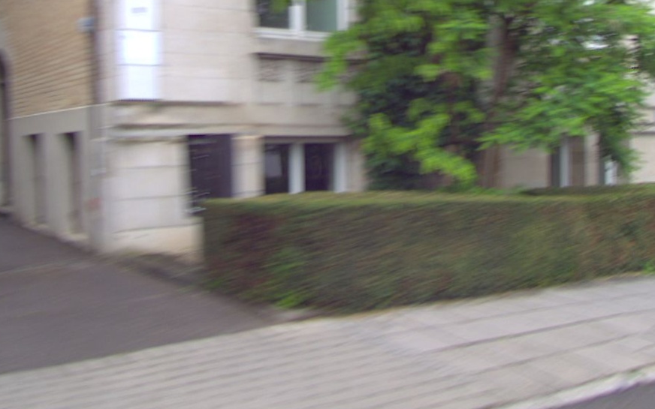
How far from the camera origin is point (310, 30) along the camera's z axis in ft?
36.7

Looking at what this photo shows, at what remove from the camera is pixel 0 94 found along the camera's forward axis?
15219mm

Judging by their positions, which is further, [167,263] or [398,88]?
[398,88]

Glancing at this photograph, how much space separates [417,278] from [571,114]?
9.89ft

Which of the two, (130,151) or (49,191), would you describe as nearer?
(130,151)

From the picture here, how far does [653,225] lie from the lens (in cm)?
974

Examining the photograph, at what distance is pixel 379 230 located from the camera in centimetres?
701

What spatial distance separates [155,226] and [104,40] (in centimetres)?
247

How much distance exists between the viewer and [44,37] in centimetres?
1166

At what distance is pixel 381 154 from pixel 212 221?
4.71 meters

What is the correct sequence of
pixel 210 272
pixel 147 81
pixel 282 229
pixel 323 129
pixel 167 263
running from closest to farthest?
pixel 282 229, pixel 210 272, pixel 167 263, pixel 147 81, pixel 323 129

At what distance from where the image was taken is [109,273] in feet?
28.2

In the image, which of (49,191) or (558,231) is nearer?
(558,231)

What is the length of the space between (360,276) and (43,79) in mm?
7465

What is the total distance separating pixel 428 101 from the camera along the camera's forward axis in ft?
39.4

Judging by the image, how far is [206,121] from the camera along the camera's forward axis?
1000cm

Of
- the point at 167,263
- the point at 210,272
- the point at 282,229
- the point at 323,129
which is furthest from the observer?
the point at 323,129

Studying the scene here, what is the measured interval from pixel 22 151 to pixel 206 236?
6754 mm

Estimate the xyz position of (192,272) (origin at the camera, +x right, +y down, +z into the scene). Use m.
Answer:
(-1.49, 0.72, 8.19)

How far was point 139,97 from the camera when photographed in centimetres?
946

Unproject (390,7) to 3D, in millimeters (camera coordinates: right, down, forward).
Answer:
(797, -2383, 9330)

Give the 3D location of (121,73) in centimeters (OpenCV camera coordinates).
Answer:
(-264, -161, 933)

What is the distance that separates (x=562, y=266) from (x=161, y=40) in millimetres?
5665
